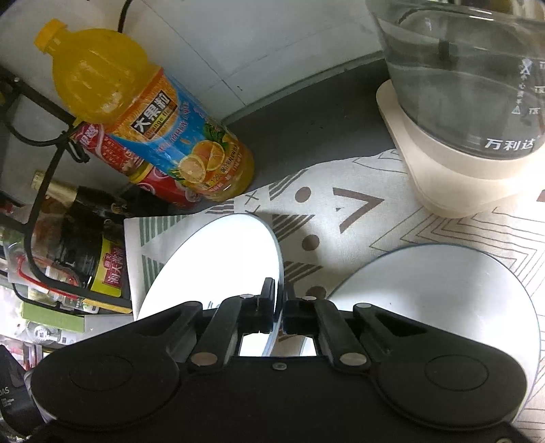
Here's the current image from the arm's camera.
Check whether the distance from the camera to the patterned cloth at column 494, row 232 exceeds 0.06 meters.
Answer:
yes
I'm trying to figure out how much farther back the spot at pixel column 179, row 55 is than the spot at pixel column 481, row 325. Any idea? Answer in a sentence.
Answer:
I'd say 0.077 meters.
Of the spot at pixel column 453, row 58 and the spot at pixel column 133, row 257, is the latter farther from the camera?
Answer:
yes
